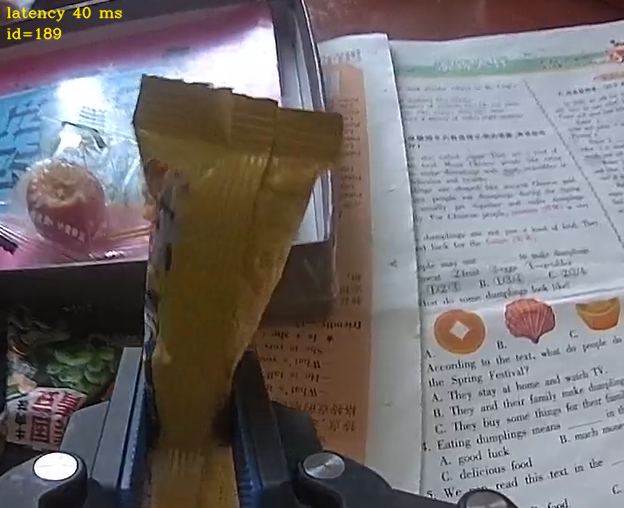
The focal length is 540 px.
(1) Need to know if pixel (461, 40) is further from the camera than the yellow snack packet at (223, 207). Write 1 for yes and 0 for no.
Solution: 1
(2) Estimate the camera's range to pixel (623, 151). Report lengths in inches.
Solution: ~9.2 inches
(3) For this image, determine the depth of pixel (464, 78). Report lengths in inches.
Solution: ~11.0 inches
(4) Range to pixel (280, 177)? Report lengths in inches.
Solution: ~3.5 inches
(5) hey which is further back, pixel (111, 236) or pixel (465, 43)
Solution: pixel (465, 43)
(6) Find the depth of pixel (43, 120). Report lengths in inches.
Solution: ~10.1 inches
